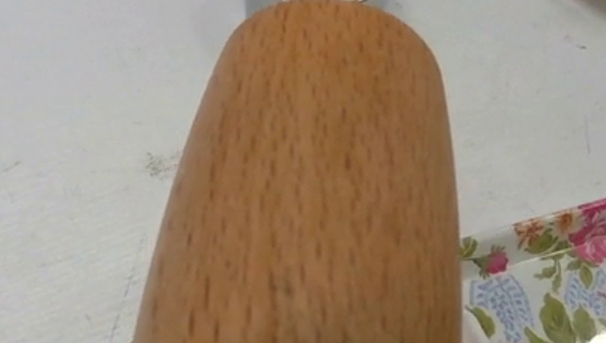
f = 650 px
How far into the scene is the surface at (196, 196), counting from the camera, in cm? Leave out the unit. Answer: 7.1
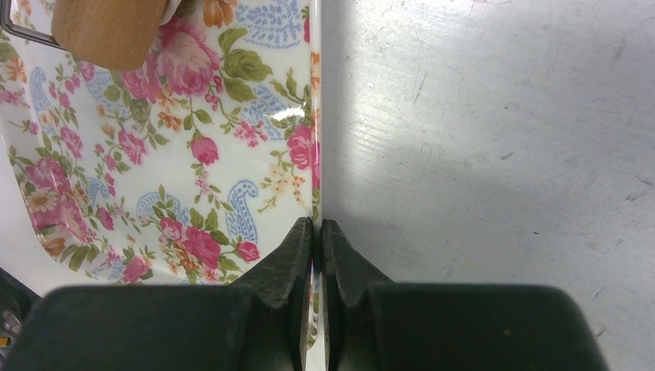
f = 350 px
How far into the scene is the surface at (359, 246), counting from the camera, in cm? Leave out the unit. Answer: 15.0
